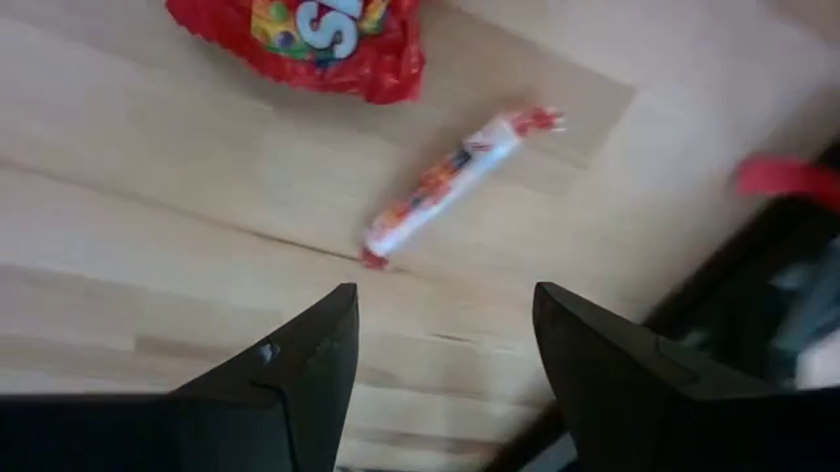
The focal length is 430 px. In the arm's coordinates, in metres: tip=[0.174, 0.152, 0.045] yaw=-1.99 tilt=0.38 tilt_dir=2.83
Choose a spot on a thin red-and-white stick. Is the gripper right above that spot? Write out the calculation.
Thin red-and-white stick: pixel (452, 177)
Where the gripper would land: (443, 189)
Offset right in the image ≈ 0.003 m
Offset up in the image ≈ 0.005 m
Image right, in the arm's axes = (cos(yaw), sin(yaw)) = (cos(-1.99), sin(-1.99)) = (-0.407, -0.913)
Image up, in the arm's axes = (-sin(yaw), cos(yaw)) = (0.913, -0.407)
Move = offset right · image right + offset up · image up = 0.003 · (-0.407, -0.913) + 0.005 · (0.913, -0.407) = (0.003, -0.005) m
Target = tip + move = (0.174, 0.152) + (0.003, -0.005) = (0.177, 0.147) m
Length of the move = √(0.003² + (-0.005)²) = 0.006 m
Lined up (within 0.02 m)? 0.006 < 0.02, so yes
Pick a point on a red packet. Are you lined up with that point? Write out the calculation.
Red packet: pixel (315, 38)
Where the gripper would land: (443, 189)
Offset right in the image ≈ -0.034 m
Offset up in the image ≈ 0.053 m
Image right, in the arm's axes = (cos(yaw), sin(yaw)) = (cos(-1.99), sin(-1.99)) = (-0.407, -0.913)
Image up, in the arm's axes = (-sin(yaw), cos(yaw)) = (0.913, -0.407)
Move = offset right · image right + offset up · image up = -0.034 · (-0.407, -0.913) + 0.053 · (0.913, -0.407) = (0.062, 0.009) m
Target = tip + move = (0.174, 0.152) + (0.062, 0.009) = (0.236, 0.161) m
Length of the move = √(0.062² + 0.009²) = 0.063 m
Lined up (within 0.02 m)? 0.063 ≥ 0.02, so no
